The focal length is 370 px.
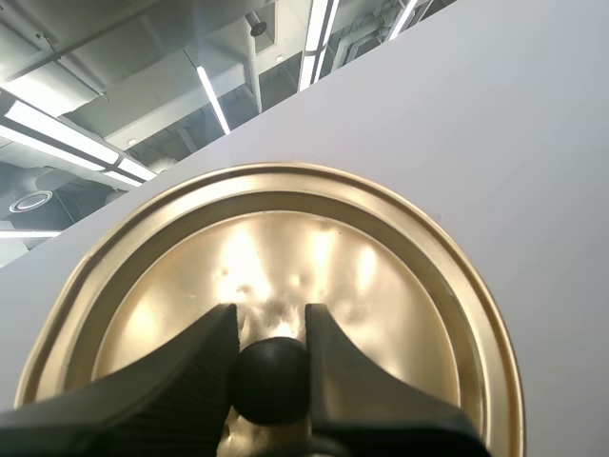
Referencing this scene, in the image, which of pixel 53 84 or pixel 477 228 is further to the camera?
pixel 53 84

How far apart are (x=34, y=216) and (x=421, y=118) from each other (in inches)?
71.71

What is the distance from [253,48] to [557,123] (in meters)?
1.83

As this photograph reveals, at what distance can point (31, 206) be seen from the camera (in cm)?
156.5

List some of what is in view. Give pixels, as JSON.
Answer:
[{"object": "gold lid", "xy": [286, 239]}]

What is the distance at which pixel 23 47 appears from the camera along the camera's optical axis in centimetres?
122.9

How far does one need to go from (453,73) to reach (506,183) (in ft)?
0.37

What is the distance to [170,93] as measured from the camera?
1829 millimetres

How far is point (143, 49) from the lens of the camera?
4.902 ft

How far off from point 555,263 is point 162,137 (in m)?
2.22

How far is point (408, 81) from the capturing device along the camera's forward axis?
12.49 inches

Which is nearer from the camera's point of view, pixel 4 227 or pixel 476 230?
pixel 476 230

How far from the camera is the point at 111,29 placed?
134.0 cm

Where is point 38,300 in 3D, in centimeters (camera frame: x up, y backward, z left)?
(-4.7, -23.9, 17.8)

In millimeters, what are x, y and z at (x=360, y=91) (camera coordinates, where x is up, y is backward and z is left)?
(115, -314, -41)

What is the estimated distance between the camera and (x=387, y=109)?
306 millimetres

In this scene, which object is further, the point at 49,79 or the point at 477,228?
the point at 49,79

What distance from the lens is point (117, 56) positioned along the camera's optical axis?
145.9cm
